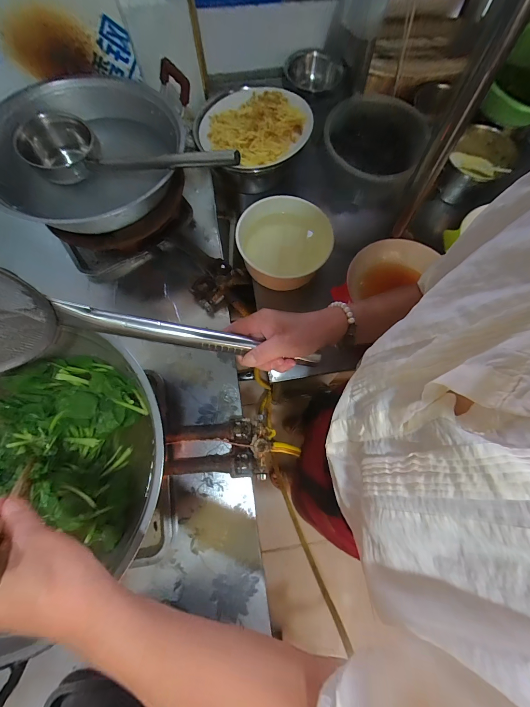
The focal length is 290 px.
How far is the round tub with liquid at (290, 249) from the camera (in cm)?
62.5
